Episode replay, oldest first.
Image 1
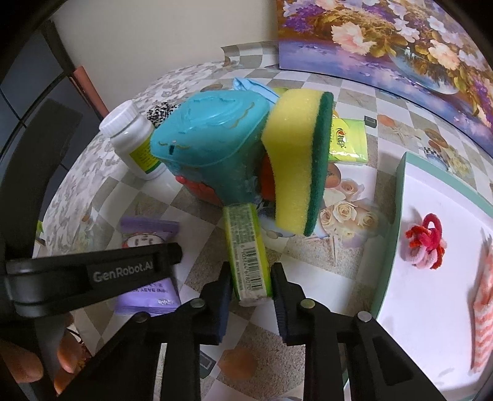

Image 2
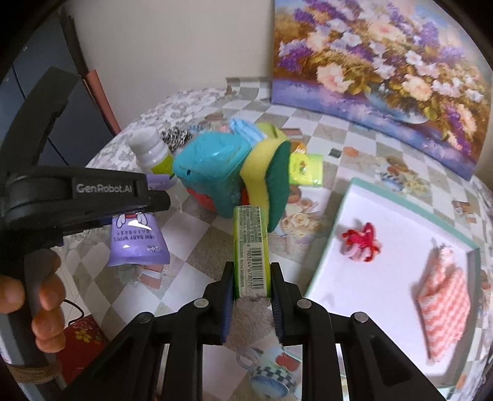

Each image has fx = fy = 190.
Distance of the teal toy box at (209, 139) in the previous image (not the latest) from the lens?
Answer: 10.5 cm
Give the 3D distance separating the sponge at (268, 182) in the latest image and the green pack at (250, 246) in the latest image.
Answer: 7.7 cm
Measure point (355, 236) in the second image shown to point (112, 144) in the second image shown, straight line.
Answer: 68.9 cm
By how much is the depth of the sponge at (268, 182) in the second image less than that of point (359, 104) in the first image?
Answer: 5.3 cm
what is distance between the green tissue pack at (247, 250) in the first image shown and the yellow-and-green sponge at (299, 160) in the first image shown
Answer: 5.8 cm
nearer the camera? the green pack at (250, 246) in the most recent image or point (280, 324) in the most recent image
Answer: point (280, 324) in the most recent image
